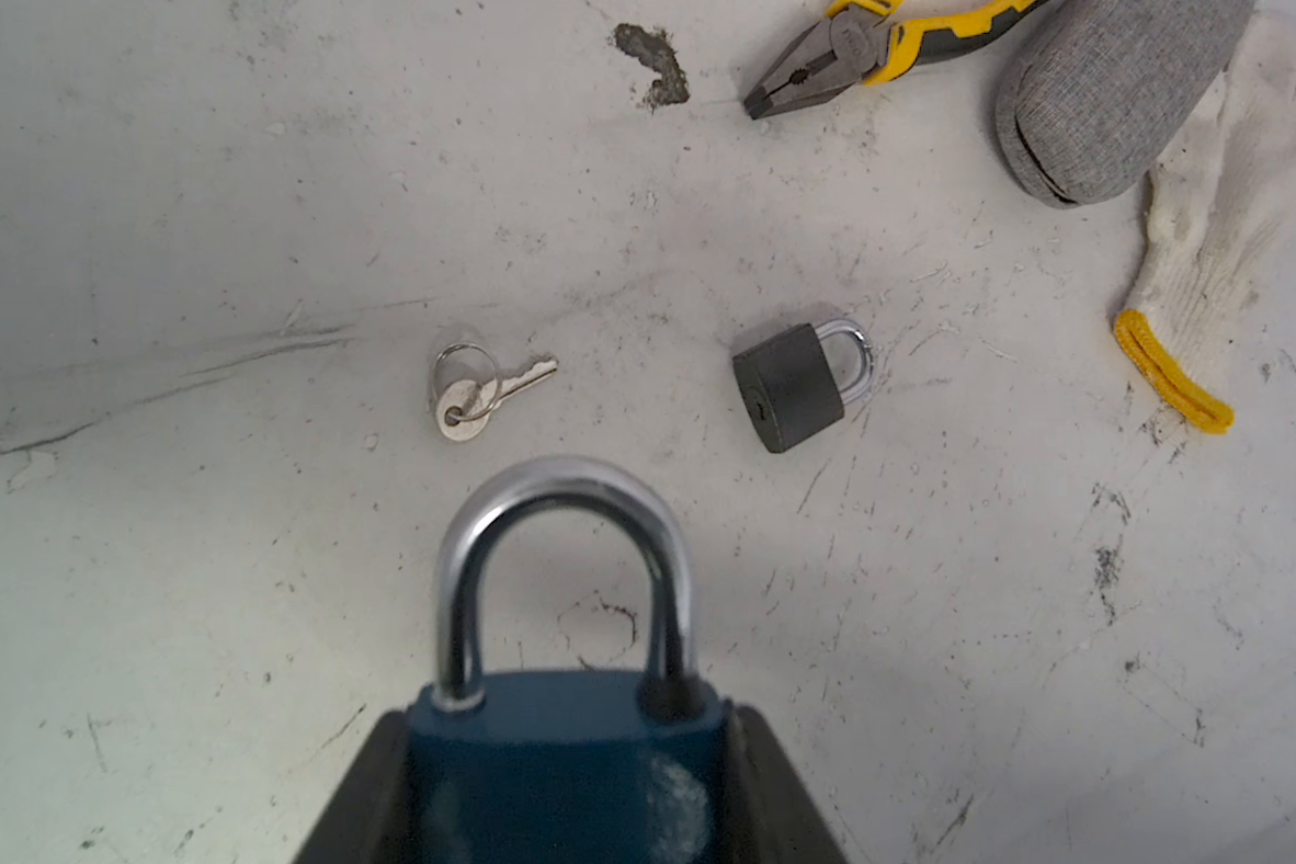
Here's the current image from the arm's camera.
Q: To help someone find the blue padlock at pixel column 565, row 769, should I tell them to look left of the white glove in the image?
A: yes
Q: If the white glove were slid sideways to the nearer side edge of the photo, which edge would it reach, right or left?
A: right
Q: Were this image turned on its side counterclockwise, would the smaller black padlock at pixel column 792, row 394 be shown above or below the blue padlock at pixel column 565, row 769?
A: above
